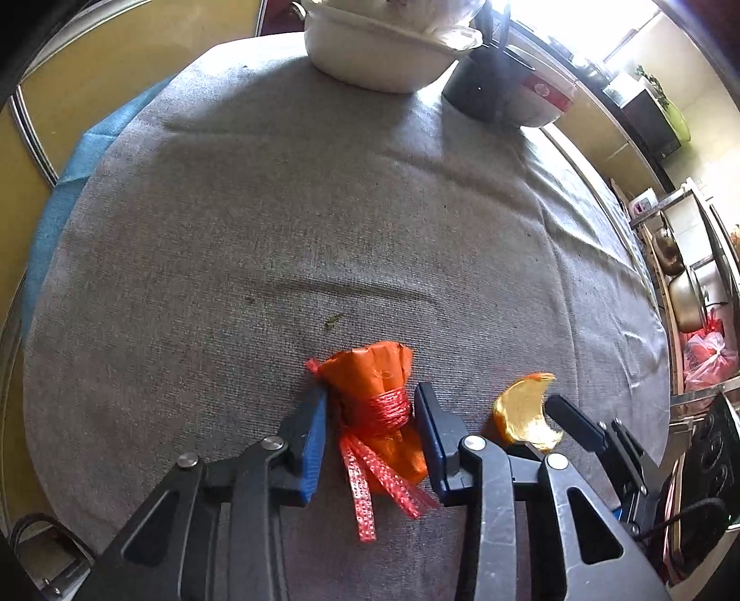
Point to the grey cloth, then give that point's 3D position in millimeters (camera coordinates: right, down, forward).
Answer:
(278, 208), at (-52, -62, 147)

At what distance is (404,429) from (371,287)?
0.248 ft

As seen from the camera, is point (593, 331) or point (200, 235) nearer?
point (200, 235)

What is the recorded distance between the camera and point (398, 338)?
0.486 ft

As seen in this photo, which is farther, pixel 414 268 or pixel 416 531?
pixel 414 268

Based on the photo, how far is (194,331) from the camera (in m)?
0.12

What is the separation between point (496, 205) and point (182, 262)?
0.772 feet

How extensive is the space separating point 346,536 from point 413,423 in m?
0.07

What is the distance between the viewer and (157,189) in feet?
0.41

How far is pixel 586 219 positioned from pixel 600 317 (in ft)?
0.50

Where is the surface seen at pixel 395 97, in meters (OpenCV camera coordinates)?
(0.026, -0.223, 0.223)

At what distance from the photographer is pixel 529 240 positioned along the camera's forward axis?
0.22 m

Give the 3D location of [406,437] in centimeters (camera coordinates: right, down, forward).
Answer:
(1.6, 5.0, 11.1)

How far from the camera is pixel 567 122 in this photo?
86.2 cm

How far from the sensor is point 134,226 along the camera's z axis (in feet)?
0.37

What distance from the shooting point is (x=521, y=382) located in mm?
150

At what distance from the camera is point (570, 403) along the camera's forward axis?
15.0 centimetres
